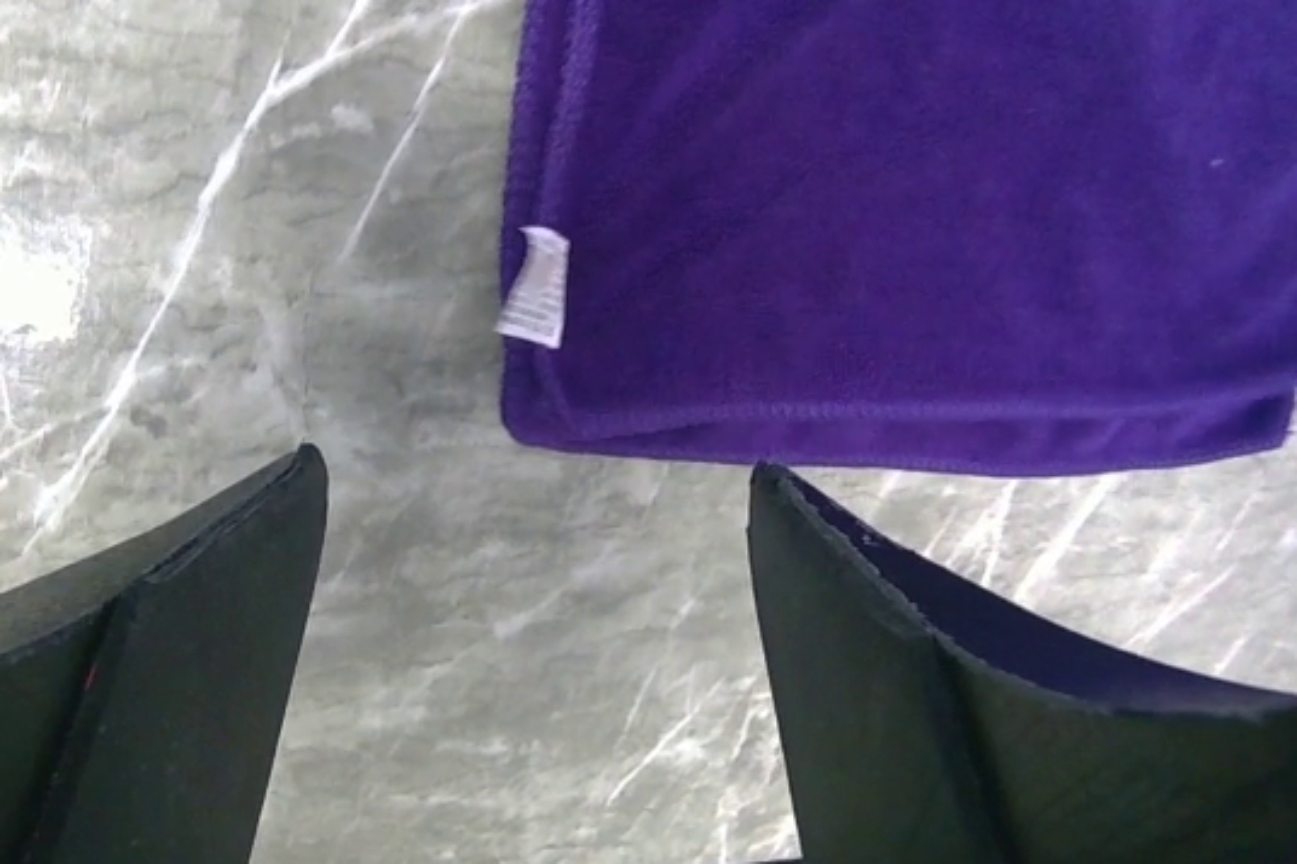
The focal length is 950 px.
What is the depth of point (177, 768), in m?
0.097
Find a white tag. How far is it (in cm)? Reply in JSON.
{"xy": [535, 306], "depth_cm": 21.3}
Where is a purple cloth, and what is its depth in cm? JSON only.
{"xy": [932, 117], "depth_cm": 24.0}
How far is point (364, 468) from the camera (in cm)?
22.7
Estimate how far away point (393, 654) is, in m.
0.245
